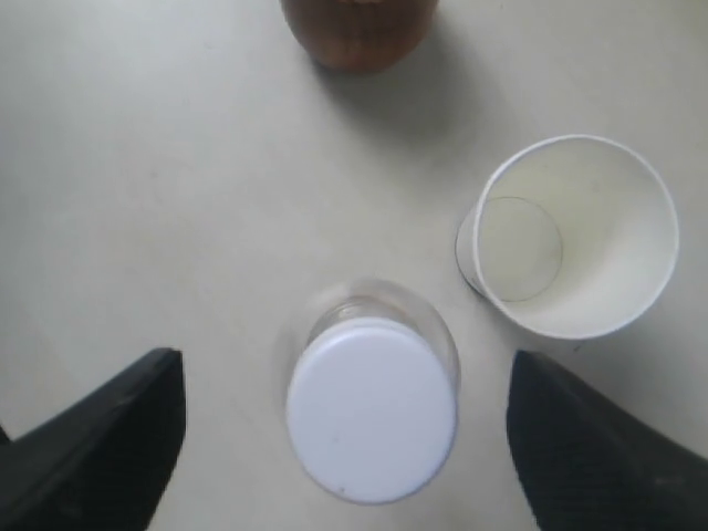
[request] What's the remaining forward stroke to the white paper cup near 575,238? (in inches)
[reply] ~5.7in
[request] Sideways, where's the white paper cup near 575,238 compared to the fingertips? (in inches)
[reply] 4.3in right
